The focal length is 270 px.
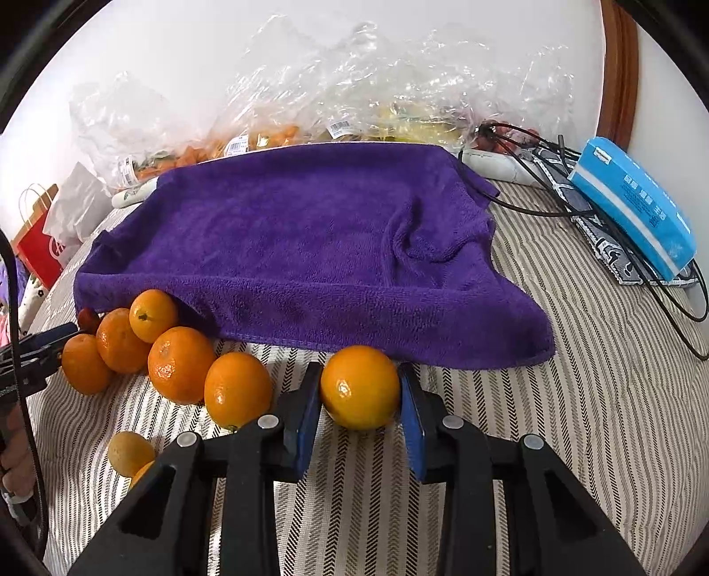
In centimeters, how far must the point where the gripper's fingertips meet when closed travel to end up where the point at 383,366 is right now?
3.0

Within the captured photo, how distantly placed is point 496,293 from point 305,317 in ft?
0.286

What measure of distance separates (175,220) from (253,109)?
213 millimetres

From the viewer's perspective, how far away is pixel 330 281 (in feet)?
0.534

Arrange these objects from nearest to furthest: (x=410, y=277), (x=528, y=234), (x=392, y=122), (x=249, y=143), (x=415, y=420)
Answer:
(x=415, y=420), (x=410, y=277), (x=528, y=234), (x=392, y=122), (x=249, y=143)

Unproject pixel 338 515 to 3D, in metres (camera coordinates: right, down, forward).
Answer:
(-0.009, 0.088, 0.086)

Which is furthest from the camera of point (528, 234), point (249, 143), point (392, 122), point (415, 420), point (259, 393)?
point (249, 143)

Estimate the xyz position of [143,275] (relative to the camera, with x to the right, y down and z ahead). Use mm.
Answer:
(-141, -17, 136)

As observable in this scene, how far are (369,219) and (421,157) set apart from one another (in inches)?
3.88

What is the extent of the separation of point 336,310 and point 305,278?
0.056 meters

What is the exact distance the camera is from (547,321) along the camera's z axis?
0.410ft

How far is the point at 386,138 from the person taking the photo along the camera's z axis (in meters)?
0.263

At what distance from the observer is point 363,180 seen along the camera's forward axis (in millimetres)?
248

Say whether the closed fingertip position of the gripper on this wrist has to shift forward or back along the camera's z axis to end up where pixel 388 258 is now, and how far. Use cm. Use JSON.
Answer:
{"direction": "forward", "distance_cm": 3.8}

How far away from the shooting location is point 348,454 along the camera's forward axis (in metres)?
0.104

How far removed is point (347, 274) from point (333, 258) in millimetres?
19

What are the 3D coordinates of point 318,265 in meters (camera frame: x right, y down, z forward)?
(-0.027, -0.023, 0.174)

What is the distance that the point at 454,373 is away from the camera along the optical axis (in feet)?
0.413

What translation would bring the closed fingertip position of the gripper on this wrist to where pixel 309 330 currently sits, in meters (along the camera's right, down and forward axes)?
(-0.025, -0.022, 0.001)

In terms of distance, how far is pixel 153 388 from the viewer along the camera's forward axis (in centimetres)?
12.5

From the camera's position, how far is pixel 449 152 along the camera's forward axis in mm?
233

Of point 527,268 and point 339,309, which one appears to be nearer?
point 339,309

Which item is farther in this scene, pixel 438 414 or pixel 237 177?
pixel 237 177

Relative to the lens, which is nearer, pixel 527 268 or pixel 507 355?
pixel 507 355

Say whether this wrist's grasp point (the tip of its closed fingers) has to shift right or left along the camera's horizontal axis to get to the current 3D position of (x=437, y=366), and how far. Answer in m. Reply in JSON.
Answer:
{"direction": "right", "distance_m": 0.037}

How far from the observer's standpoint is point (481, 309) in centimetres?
10.7

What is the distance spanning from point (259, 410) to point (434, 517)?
8.7 centimetres
